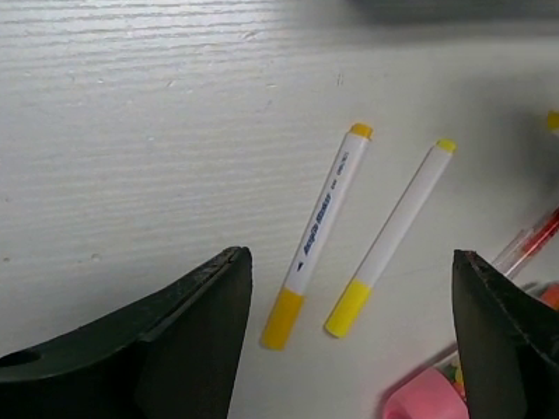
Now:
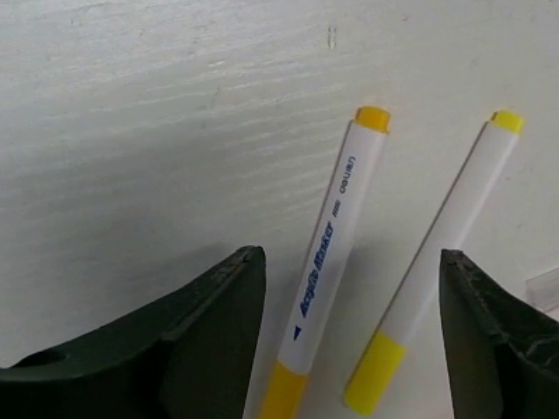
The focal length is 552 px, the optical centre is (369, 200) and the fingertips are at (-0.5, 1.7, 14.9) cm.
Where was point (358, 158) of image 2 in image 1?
[350, 153]
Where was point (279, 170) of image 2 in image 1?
[299, 157]
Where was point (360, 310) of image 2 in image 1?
[343, 259]
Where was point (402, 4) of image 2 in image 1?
[385, 66]
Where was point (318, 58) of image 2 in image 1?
[331, 91]
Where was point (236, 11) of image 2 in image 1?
[286, 58]
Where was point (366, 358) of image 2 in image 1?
[343, 297]
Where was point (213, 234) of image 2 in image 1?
[254, 192]
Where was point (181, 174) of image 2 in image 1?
[239, 150]
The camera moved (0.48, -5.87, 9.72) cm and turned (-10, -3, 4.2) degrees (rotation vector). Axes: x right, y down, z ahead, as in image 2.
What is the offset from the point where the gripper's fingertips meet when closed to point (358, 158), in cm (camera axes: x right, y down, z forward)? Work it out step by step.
Same point in image 1: (350, 153)
Lens distortion: small
Without the rotation = (350, 153) rotated by (10, 3, -4.2) degrees = (372, 54)
Shift in y = 54 − 158 = -104 px
Pixels from centre = 54 − 200 = -146 px
Depth = (focal length × move down − pixels from centre × move ahead) / shift = (552 × (-5.87) − (-146) × 9.72) / (-104) = (-3240.24 − (-1419.12)) / (-104) = -1821.12 / (-104) = 17.5 cm
Right of the camera = (x − centre x) × depth / focal length = (358 − 369) × 17.5 / 552 = -0.3 cm
Down from the camera = (y − centre y) × depth / focal length = (158 − 200) × 17.5 / 552 = -1.3 cm
From the fingertips = (right, down, depth) − fingertips = (-0.3, -1.3, 17.5) − (-0.5, 1.7, 14.9) = (0.2, -3.0, 2.6) cm
Between the fingers? no
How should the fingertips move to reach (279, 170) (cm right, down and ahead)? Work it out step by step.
Same point in image 1: (299, 157)
Lens distortion: small
Without the rotation = (299, 157) rotated by (10, 3, -4.2) degrees = (320, 63)
Shift in y = 63 − 170 = -107 px
Pixels from centre = 63 − 200 = -137 px
Depth = (focal length × move down − pixels from centre × move ahead) / shift = (552 × (-5.87) − (-137) × 9.72) / (-107) = (-3240.24 − (-1331.64)) / (-107) = -1908.6 / (-107) = 17.8 cm
Right of the camera = (x − centre x) × depth / focal length = (279 − 369) × 17.8 / 552 = -2.9 cm
Down from the camera = (y − centre y) × depth / focal length = (170 − 200) × 17.8 / 552 = -1.0 cm
From the fingertips = (right, down, depth) − fingertips = (-2.9, -1.0, 17.8) − (-0.5, 1.7, 14.9) = (-2.4, -2.7, 2.9) cm
Between the fingers? no
